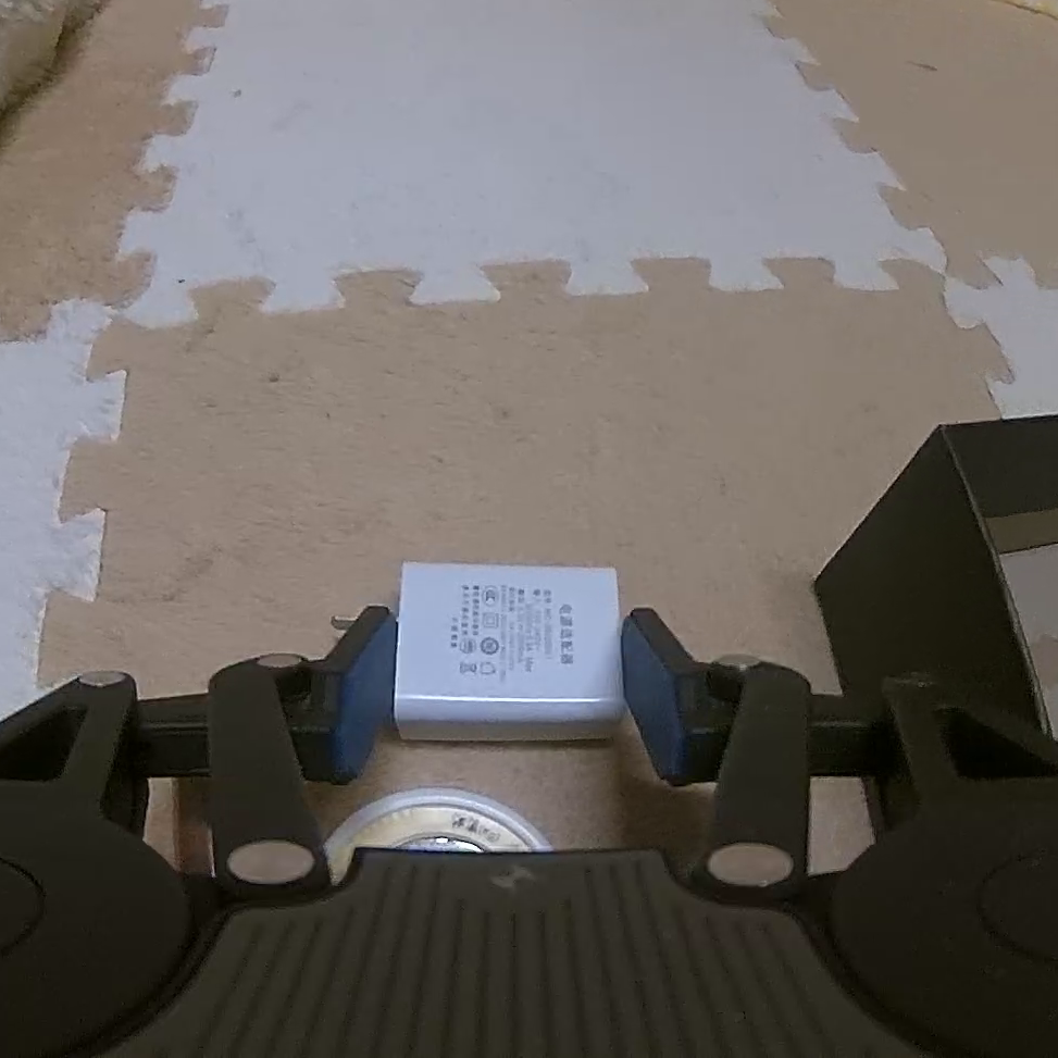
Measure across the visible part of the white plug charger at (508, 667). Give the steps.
Physical span ≈ 3.5 cm
Endpoints: (508, 565), (508, 739)
Apparent span = 739 - 565 = 174 px
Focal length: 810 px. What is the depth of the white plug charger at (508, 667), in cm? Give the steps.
Distance from the camera = focal length · physical span / apparent span = 810 · 3.5 / 174 = 16.3 cm
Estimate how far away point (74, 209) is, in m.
0.258
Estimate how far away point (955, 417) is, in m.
0.227
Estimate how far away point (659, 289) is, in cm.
24.8
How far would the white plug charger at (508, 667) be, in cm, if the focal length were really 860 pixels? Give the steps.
Distance from the camera = focal length · physical span / apparent span = 860 · 3.5 / 174 = 17.3 cm
